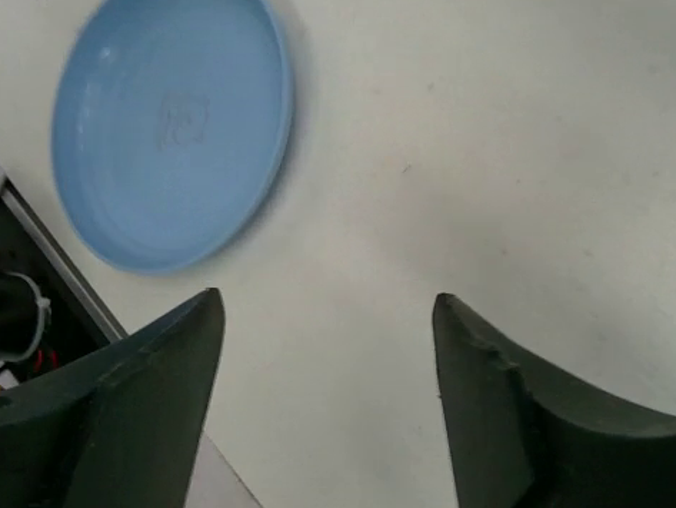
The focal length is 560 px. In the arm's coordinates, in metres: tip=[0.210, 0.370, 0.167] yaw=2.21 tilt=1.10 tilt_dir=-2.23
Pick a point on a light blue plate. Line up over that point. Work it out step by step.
Light blue plate: at (172, 129)
Going straight down, the gripper lands at: (473, 316)
Offset right in the image ≈ -0.194 m
Offset up in the image ≈ 0.123 m
Image right, in the arm's axes = (cos(yaw), sin(yaw)) = (cos(2.21), sin(2.21)) = (-0.597, 0.803)
Image up, in the arm's axes = (-sin(yaw), cos(yaw)) = (-0.803, -0.597)
Move = offset right * image right + offset up * image up = -0.194 * (-0.597, 0.803) + 0.123 * (-0.803, -0.597) = (0.017, -0.229) m
Goal = tip + move = (0.210, 0.370) + (0.017, -0.229) = (0.227, 0.141) m
Length of the move = sqrt(0.017^2 + (-0.229)^2) = 0.230 m
Lined up to begin with (within 0.02 m)? 0.230 >= 0.02, so no
